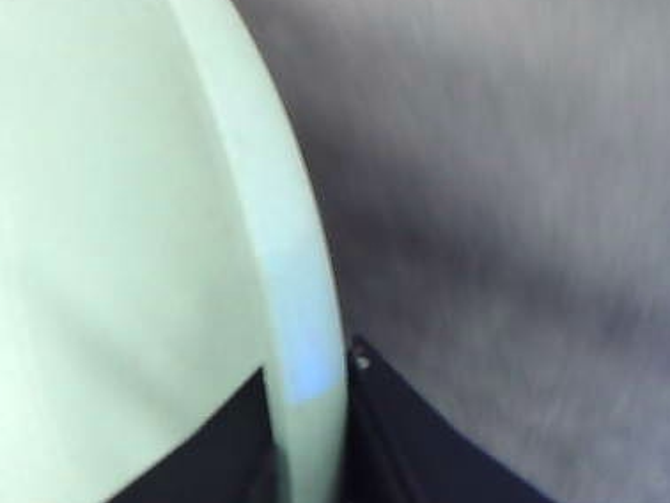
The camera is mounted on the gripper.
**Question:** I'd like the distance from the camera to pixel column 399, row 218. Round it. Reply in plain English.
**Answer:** Pixel column 399, row 218 sits about 27 cm away.

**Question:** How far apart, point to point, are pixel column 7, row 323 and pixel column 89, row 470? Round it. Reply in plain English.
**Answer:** approx 5 cm

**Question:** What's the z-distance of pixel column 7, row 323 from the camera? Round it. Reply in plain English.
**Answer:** 23 cm, roughly.

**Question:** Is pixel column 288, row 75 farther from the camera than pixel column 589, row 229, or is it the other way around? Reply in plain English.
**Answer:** It would be pixel column 288, row 75.

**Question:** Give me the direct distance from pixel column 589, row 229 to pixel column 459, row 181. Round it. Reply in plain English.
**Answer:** roughly 4 cm

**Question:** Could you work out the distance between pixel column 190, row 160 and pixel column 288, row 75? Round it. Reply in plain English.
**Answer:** My estimate is 14 cm.

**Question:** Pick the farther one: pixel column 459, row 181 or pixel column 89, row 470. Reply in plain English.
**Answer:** Pixel column 459, row 181 is deeper.

